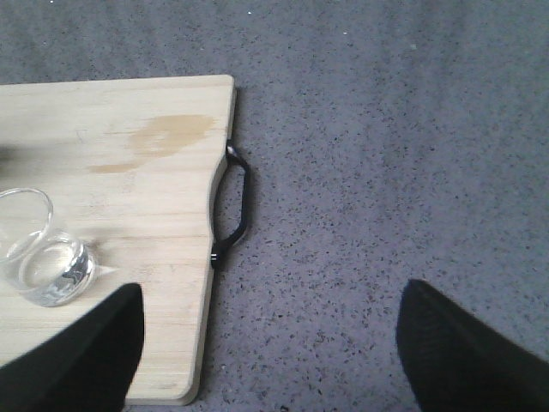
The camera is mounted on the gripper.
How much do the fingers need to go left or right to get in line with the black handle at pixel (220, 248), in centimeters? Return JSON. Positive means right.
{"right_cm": -3.7}
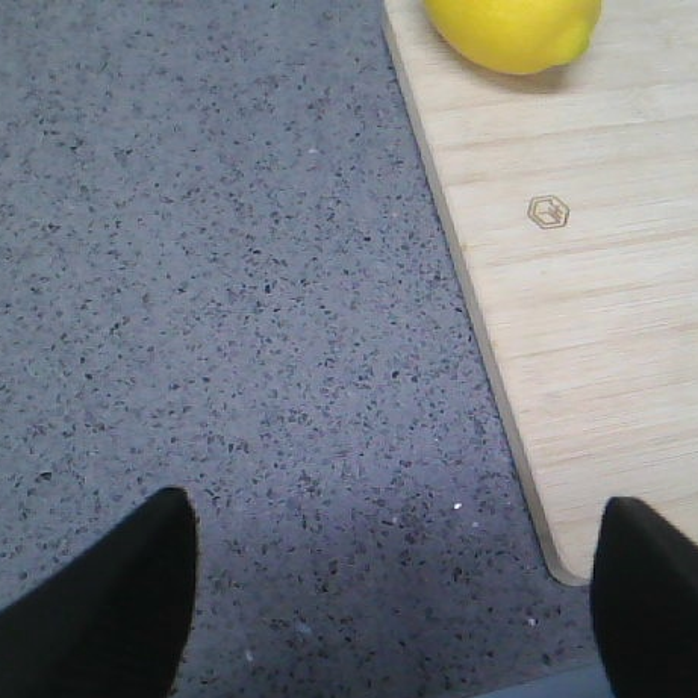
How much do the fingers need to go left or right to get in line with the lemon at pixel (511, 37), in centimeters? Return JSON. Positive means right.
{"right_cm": 4.6}
